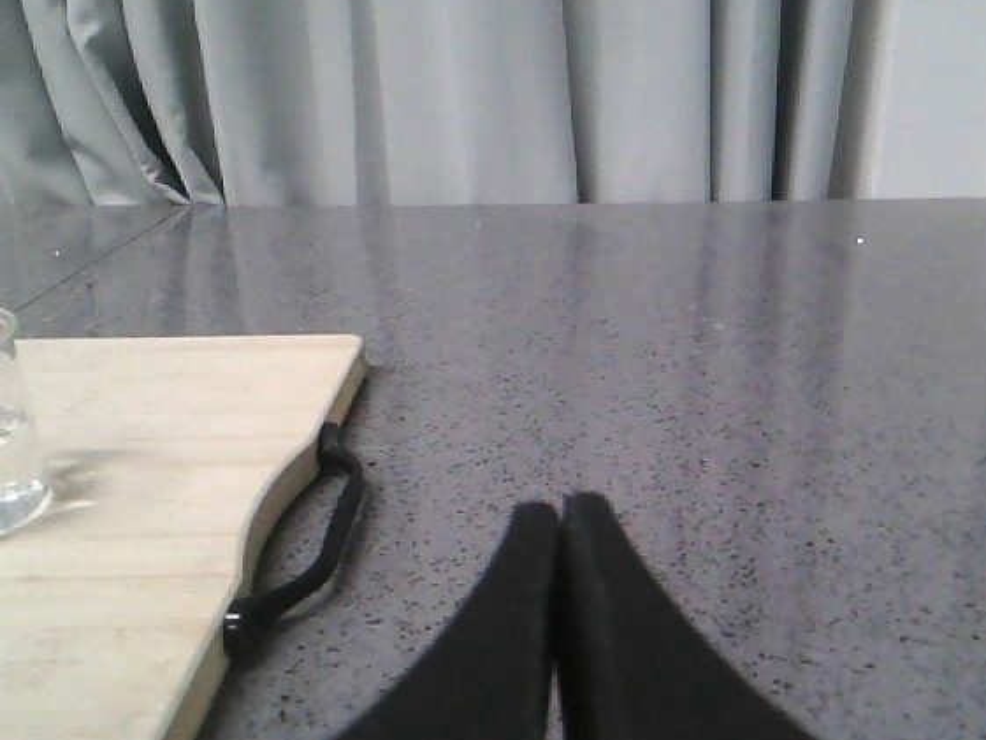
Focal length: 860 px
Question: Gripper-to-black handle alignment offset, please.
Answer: left by 8.5 cm and down by 8.6 cm

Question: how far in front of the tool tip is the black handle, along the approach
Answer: 9.7 cm

